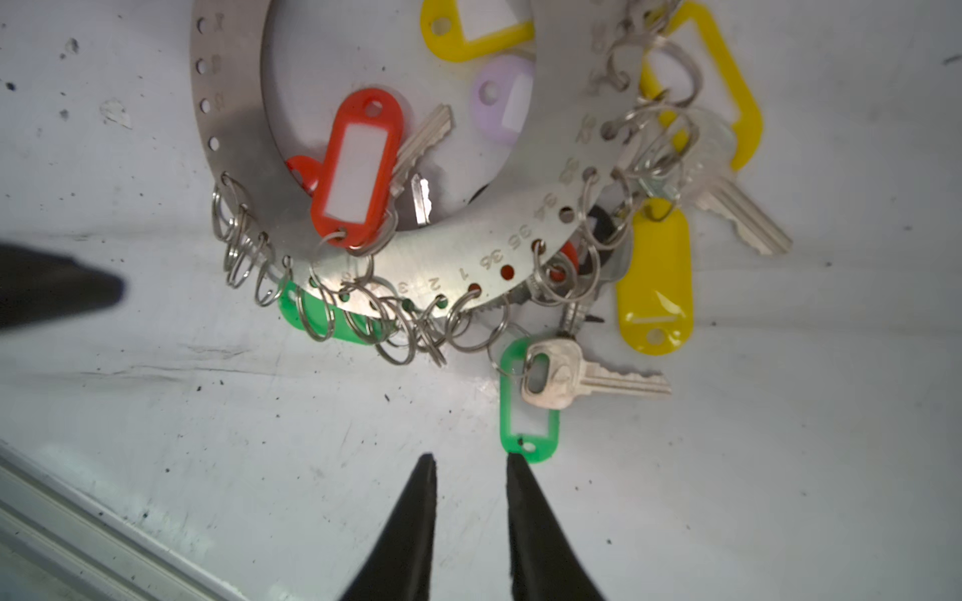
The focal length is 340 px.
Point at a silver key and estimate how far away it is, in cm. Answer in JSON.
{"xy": [432, 130], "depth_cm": 11.0}
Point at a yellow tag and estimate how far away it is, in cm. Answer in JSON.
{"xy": [656, 305], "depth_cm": 11.1}
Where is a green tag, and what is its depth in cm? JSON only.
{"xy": [536, 447], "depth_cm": 13.2}
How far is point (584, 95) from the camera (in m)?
0.092
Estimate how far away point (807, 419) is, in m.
0.116
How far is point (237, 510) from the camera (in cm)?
16.1
